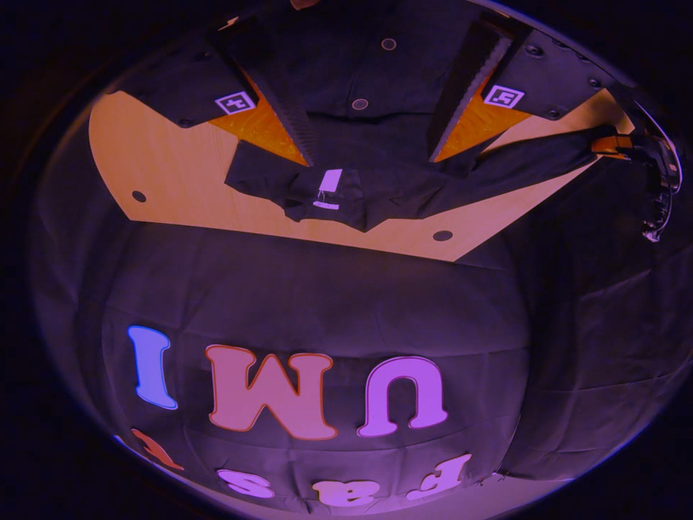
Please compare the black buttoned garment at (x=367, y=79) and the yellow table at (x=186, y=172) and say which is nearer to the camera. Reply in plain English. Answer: For the black buttoned garment at (x=367, y=79) versus the yellow table at (x=186, y=172), closer to the camera is the black buttoned garment.
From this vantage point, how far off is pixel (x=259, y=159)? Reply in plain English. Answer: The distance from the camera to pixel (x=259, y=159) is 341 mm.
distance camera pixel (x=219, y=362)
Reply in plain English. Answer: From the lens, pixel (x=219, y=362) is about 528 mm away.
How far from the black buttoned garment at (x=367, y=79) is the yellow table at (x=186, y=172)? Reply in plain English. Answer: The 3D distance between the yellow table at (x=186, y=172) and the black buttoned garment at (x=367, y=79) comes to 401 mm.
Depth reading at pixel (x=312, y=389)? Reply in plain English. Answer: The camera sees pixel (x=312, y=389) at a depth of 564 mm.
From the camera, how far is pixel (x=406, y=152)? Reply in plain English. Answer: In this image, the depth of pixel (x=406, y=152) is roughly 311 mm.
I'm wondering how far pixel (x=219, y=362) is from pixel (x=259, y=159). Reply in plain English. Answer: In the real scene, pixel (x=259, y=159) and pixel (x=219, y=362) are separated by 572 mm, point to point.
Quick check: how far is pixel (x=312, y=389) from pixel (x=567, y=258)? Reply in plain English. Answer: A straight line from pixel (x=312, y=389) to pixel (x=567, y=258) would be 1030 mm long.
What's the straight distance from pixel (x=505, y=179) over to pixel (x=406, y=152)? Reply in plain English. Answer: A string stretched from pixel (x=505, y=179) to pixel (x=406, y=152) would measure 213 mm.
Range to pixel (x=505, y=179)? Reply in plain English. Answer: Pixel (x=505, y=179) has a depth from the camera of 348 mm.
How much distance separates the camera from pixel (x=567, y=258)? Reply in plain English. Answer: Measured from the camera, pixel (x=567, y=258) is 629 mm away.
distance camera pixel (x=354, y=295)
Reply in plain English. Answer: The camera's distance to pixel (x=354, y=295) comes out to 691 mm.
